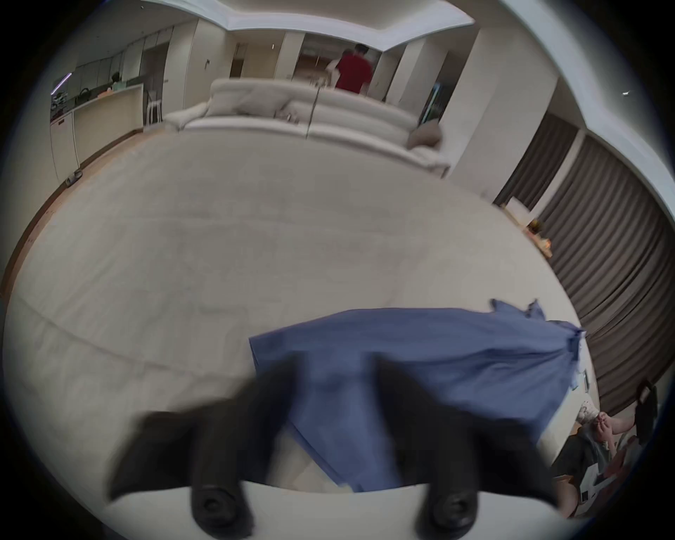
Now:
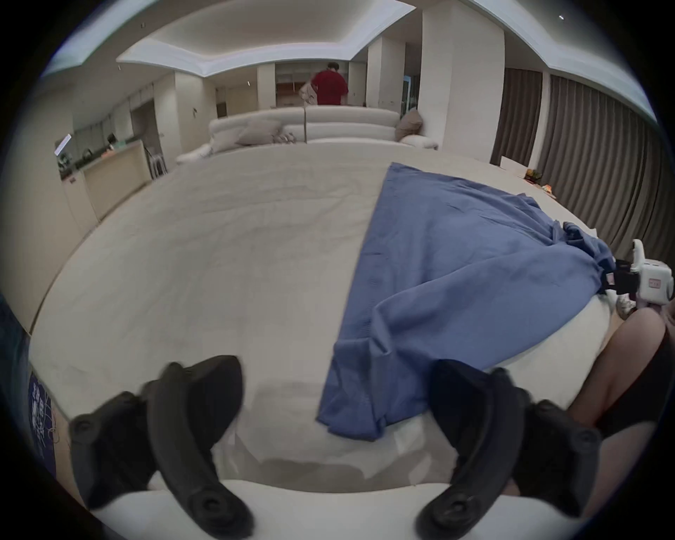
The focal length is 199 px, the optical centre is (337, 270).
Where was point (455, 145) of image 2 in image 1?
[467, 173]
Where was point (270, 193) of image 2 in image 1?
[183, 321]
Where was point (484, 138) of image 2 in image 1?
[499, 174]
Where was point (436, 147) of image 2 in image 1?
[447, 168]
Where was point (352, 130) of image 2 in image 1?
[363, 125]
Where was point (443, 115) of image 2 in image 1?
[465, 139]
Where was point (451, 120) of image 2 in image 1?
[472, 147]
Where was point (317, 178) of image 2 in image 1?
[265, 279]
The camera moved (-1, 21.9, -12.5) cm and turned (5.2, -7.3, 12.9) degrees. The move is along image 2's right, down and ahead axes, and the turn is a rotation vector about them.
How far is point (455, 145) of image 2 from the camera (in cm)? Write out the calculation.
In image 1: (467, 173)
Lens distortion: too large to triangulate
Estimated depth ≈ 159.1 cm
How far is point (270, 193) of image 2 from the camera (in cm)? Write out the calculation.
In image 1: (183, 321)
Lens distortion: too large to triangulate
Estimated depth ≈ 29.2 cm
